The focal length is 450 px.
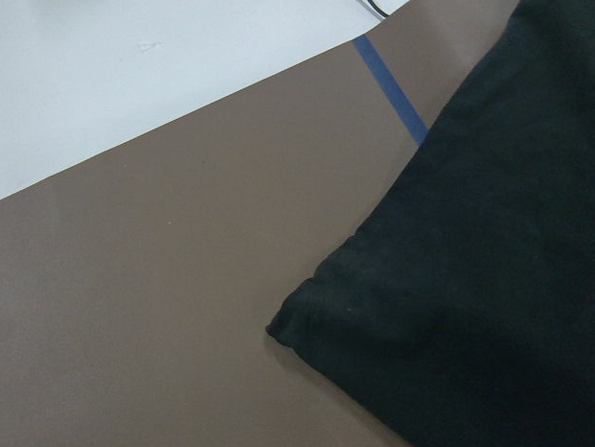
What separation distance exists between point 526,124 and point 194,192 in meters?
0.202

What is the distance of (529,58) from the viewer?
270mm

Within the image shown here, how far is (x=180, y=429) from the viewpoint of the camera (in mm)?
233

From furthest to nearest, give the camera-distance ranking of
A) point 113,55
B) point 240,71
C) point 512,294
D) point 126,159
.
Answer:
point 113,55
point 240,71
point 126,159
point 512,294

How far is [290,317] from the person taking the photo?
0.778 feet

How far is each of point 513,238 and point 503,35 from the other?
137mm

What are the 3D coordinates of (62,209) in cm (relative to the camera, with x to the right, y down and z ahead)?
(-15.6, -0.9, 29.6)

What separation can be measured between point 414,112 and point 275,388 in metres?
0.181

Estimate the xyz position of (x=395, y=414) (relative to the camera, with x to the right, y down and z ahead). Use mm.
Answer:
(47, 92, 214)

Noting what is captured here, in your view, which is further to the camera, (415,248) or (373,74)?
(373,74)

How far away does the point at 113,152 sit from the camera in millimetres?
306

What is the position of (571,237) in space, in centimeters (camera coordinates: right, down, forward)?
(13.9, 0.7, 22.6)

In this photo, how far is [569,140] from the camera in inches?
9.68

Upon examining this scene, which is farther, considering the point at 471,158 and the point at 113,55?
the point at 113,55

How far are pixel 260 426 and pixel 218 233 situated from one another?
0.110 meters

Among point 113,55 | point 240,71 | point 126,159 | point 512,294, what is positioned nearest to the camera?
point 512,294

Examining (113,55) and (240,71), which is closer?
(240,71)

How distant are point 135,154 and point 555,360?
27.0 centimetres

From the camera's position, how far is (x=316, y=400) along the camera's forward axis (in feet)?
0.746

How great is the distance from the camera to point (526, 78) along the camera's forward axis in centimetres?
26.6

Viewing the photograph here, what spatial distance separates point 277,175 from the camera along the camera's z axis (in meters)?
0.277

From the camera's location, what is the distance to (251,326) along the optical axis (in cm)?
24.6

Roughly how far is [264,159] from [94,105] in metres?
0.271
